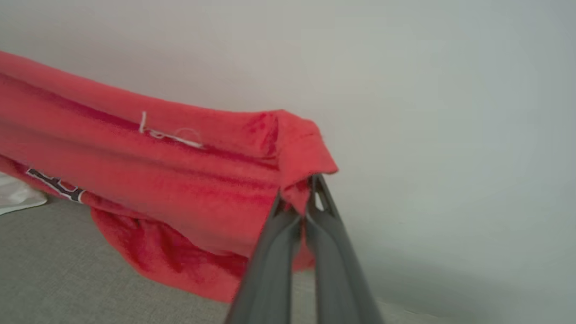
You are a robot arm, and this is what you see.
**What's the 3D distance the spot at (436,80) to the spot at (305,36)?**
11.1 centimetres.

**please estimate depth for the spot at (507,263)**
31.5 centimetres.

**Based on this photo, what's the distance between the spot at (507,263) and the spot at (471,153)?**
19.4 centimetres.

